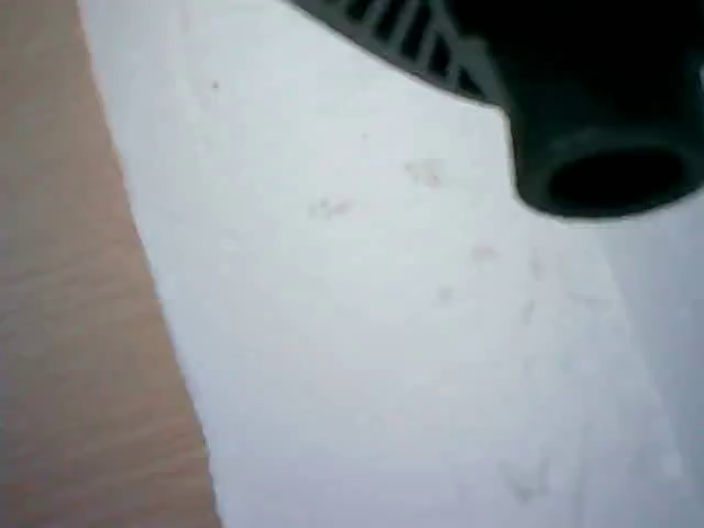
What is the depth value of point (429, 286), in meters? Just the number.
0.247
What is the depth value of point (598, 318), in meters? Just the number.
0.245
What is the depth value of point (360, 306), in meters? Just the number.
0.251
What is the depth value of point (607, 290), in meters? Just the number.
0.244
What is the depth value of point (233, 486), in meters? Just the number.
0.265
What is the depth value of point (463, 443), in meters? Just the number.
0.254
